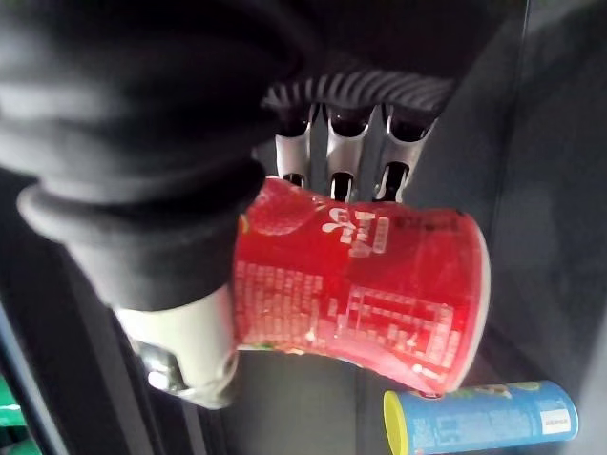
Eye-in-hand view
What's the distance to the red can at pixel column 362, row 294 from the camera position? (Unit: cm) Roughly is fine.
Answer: about 9 centimetres
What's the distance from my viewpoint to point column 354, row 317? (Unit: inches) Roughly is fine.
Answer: about 3 inches
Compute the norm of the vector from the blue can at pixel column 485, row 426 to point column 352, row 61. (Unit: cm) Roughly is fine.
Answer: about 30 centimetres
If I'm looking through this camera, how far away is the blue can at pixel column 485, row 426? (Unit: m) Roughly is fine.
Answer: about 0.24 metres
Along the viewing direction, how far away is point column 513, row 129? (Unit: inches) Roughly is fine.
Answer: about 14 inches
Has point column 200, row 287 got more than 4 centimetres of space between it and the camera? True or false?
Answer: true
